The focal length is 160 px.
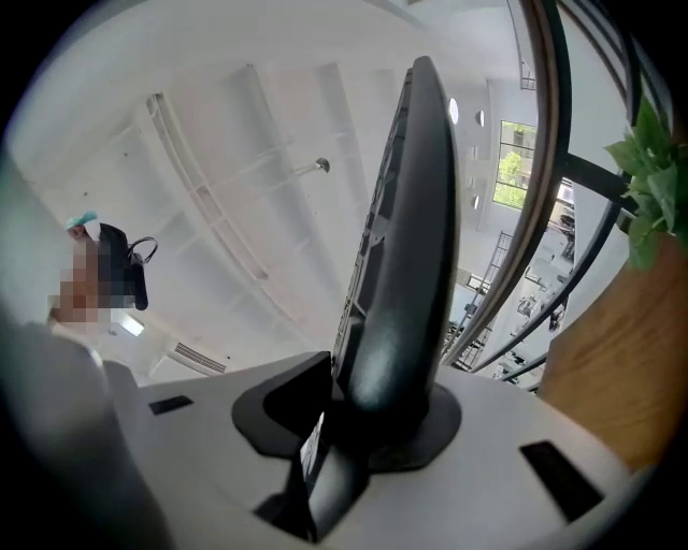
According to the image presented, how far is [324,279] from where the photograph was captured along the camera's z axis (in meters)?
3.325

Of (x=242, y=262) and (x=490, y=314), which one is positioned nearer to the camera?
(x=490, y=314)

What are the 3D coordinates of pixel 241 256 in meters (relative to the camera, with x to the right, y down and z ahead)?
(-1.481, -0.246, 2.021)

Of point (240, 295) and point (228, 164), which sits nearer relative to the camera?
point (228, 164)

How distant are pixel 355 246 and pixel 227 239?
2.459 metres

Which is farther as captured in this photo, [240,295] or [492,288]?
[240,295]

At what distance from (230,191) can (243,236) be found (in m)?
0.613

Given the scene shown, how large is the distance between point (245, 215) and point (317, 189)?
46.62 inches

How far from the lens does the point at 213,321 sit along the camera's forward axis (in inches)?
81.46

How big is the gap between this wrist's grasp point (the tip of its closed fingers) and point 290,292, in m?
2.984

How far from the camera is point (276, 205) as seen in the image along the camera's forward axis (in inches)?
84.26

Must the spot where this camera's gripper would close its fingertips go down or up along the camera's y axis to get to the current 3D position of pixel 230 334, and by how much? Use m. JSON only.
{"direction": "down", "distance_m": 0.994}

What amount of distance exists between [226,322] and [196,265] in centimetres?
106.9

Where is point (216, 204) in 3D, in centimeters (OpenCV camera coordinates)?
(-158.9, -84.0, 156.8)

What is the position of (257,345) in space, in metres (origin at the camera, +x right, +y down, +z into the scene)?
(-1.786, 1.417, 2.824)

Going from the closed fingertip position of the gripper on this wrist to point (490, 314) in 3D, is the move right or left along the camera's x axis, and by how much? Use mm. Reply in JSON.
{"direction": "right", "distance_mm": 617}

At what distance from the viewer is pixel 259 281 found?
2.374 m

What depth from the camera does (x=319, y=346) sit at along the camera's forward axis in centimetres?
403.0

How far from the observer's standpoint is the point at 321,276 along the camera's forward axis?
10.707 ft

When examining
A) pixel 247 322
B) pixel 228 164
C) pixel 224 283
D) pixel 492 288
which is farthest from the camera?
pixel 247 322

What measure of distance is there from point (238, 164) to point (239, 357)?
3.214 m

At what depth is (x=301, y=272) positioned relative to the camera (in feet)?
9.520

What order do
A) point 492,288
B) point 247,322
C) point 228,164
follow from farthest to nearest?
point 247,322, point 228,164, point 492,288

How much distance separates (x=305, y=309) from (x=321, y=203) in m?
2.113

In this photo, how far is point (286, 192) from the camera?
214.9 centimetres

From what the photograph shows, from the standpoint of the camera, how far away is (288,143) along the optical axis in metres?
1.833

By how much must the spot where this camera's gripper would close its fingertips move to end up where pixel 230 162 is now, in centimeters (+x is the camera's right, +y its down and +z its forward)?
(-141.6, -140.6, 138.4)
